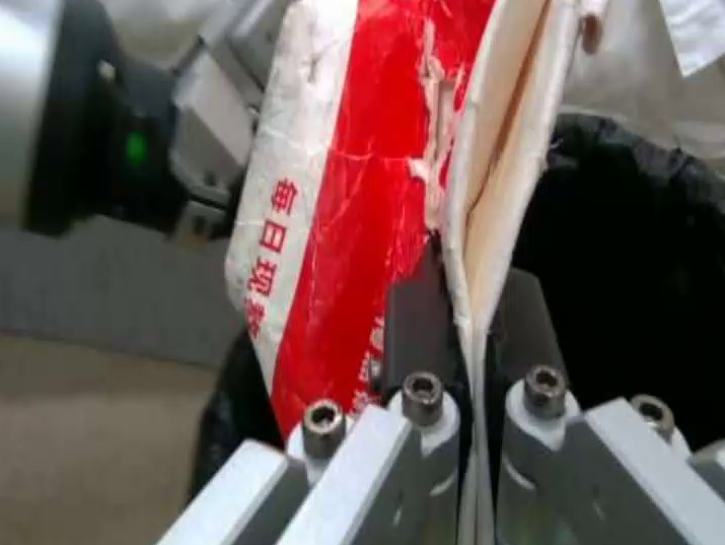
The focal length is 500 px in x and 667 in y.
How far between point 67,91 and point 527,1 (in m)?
0.153

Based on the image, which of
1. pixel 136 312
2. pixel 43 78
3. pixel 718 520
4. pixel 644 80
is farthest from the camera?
pixel 136 312

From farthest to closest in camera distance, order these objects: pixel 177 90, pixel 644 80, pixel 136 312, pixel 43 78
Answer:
pixel 136 312
pixel 644 80
pixel 177 90
pixel 43 78

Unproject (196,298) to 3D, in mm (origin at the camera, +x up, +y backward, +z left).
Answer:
(-25, -640, 205)

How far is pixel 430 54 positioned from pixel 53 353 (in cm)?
67.3

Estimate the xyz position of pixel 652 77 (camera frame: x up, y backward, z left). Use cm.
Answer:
(17.2, -55.0, -34.2)

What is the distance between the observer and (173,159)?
0.199m

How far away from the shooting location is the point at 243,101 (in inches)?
8.30

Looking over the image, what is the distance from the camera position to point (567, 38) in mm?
109

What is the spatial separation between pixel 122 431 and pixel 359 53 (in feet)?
1.889

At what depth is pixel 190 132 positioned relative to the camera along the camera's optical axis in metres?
0.196

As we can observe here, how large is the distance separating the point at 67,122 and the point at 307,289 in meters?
0.100

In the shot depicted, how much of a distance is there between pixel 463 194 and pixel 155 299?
23.51 inches

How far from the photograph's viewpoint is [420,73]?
143 millimetres

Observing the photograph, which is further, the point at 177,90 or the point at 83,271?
the point at 83,271

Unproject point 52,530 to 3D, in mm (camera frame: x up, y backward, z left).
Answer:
(-193, -522, 307)

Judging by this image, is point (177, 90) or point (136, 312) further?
point (136, 312)

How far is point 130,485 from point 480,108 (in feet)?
1.887

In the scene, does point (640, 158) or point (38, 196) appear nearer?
point (38, 196)

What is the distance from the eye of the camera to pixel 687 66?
0.494 m

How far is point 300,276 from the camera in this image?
0.149 metres

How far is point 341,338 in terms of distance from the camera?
0.467 ft

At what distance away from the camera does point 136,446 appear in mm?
606
